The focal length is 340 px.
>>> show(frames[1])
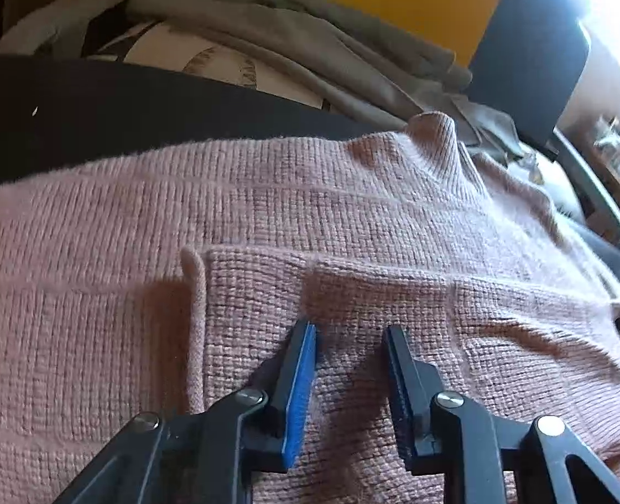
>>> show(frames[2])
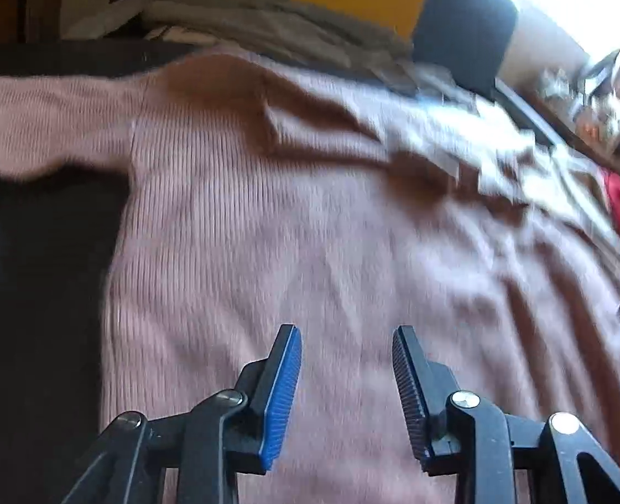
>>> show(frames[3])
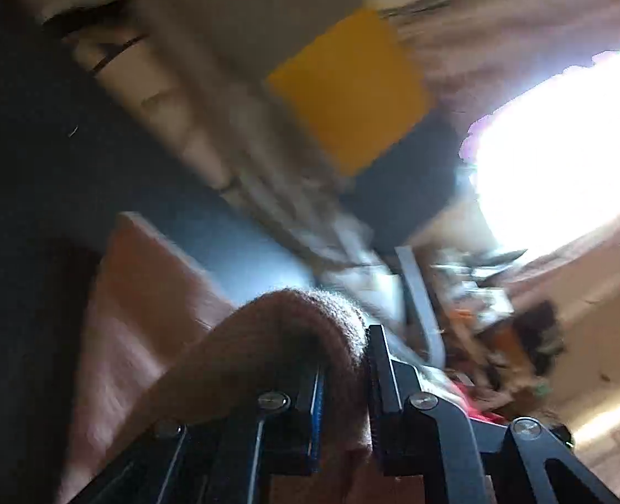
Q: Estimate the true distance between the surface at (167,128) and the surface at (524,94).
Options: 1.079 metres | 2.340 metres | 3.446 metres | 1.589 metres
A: 1.079 metres
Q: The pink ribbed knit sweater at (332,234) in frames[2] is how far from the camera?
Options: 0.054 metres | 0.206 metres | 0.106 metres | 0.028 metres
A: 0.206 metres
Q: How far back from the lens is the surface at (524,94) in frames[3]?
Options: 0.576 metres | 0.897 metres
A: 0.897 metres
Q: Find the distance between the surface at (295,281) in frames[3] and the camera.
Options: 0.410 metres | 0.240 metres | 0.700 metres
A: 0.410 metres
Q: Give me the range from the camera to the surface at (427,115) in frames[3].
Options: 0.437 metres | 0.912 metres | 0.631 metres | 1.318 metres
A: 0.912 metres
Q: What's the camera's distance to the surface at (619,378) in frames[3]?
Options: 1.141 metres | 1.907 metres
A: 1.907 metres
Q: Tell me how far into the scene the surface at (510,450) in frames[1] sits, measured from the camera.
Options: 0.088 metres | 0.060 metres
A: 0.060 metres
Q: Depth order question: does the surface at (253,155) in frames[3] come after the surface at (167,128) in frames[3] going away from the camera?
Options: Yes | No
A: Yes
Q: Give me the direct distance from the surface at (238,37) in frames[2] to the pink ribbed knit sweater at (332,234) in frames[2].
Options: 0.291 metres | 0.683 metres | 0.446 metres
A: 0.683 metres
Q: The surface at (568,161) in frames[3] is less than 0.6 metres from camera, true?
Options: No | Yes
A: No
